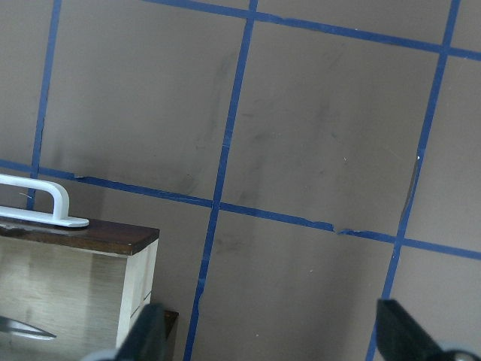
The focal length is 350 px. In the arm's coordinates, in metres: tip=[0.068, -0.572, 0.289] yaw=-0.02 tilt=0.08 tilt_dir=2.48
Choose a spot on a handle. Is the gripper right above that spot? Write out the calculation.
Handle: at (58, 218)
Where the gripper would land: (265, 215)
Gap right in the picture ≈ -0.180 m
Gap up in the picture ≈ 0.020 m
Picture right, in the arm's axes = (cos(yaw), sin(yaw)) = (cos(-0.02), sin(-0.02)) = (1.000, -0.020)
Picture up, in the arm's axes = (-sin(yaw), cos(yaw)) = (0.020, 1.000)
Move = gap right × picture right + gap up × picture up = -0.180 × (1.000, -0.020) + 0.020 × (0.020, 1.000) = (-0.180, 0.024) m
Goal = tip + move = (0.068, -0.572) + (-0.180, 0.024) = (-0.112, -0.548) m
Distance to move = √((-0.180)² + 0.024²) = 0.182 m
Lined up (within 0.02 m)? 0.182 ≥ 0.02, so no
